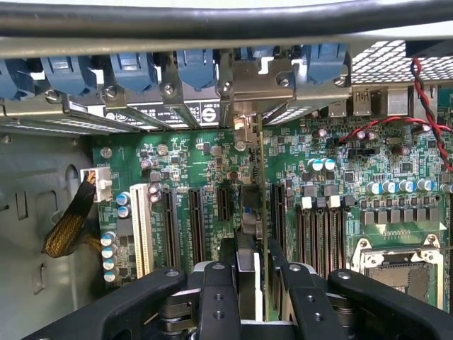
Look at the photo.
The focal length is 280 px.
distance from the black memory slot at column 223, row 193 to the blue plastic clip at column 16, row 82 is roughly fourteen centimetres
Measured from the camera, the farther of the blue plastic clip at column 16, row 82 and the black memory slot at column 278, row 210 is the black memory slot.
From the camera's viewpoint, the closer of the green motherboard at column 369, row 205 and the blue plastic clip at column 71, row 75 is the blue plastic clip.
